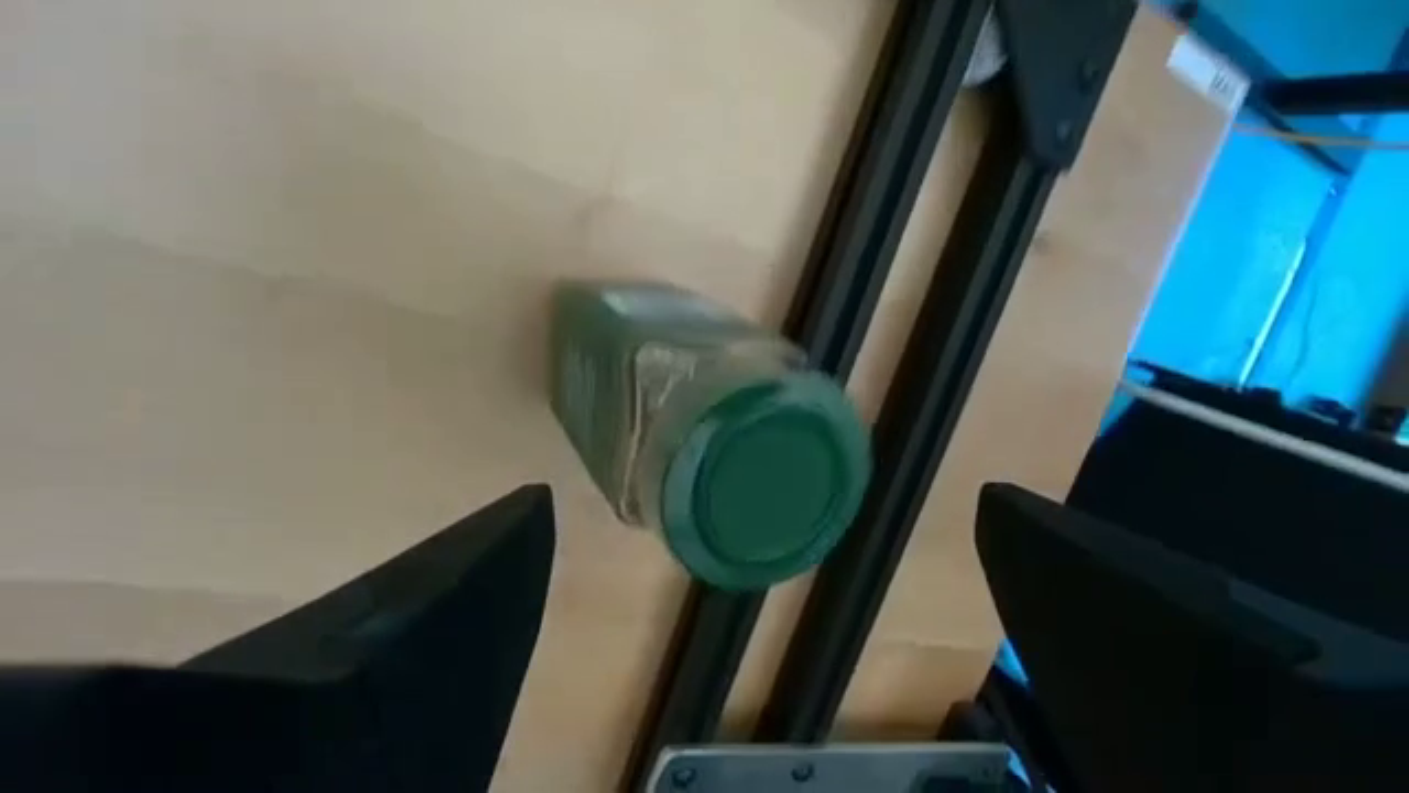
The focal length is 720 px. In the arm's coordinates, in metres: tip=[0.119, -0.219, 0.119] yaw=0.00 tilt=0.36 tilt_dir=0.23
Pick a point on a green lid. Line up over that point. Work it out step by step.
Green lid: at (771, 461)
Going straight down, the gripper lands at: (711, 456)
Error right in the picture ≈ 0.013 m
Error up in the picture ≈ -0.002 m
Picture right, in the arm's axes = (cos(yaw), sin(yaw)) = (cos(0.00), sin(0.00)) = (1.000, 0.000)
Picture up, in the arm's axes = (-sin(yaw), cos(yaw)) = (0.000, 1.000)
Move = error right × picture right + error up × picture up = 0.013 × (1.000, 0.000) + (-0.002) × (0.000, 1.000) = (0.013, -0.002) m
Target = tip + move = (0.119, -0.219) + (0.013, -0.002) = (0.132, -0.221) m
Distance to move = √(0.013² + (-0.002)²) = 0.013 m
Lined up before moving (within 0.02 m)? 0.013 < 0.02, so yes
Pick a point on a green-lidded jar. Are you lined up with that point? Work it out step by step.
Green-lidded jar: at (716, 432)
Going straight down, the gripper lands at: (711, 456)
Error right in the picture ≈ 0.001 m
Error up in the picture ≈ 0.005 m
Picture right, in the arm's axes = (cos(yaw), sin(yaw)) = (cos(0.00), sin(0.00)) = (1.000, 0.000)
Picture up, in the arm's axes = (-sin(yaw), cos(yaw)) = (0.000, 1.000)
Move = error right × picture right + error up × picture up = 0.001 × (1.000, 0.000) + 0.005 × (0.000, 1.000) = (0.001, 0.005) m
Target = tip + move = (0.119, -0.219) + (0.001, 0.005) = (0.120, -0.214) m
Distance to move = √(0.001² + 0.005²) = 0.005 m
Lined up (within 0.02 m)? 0.005 < 0.02, so yes
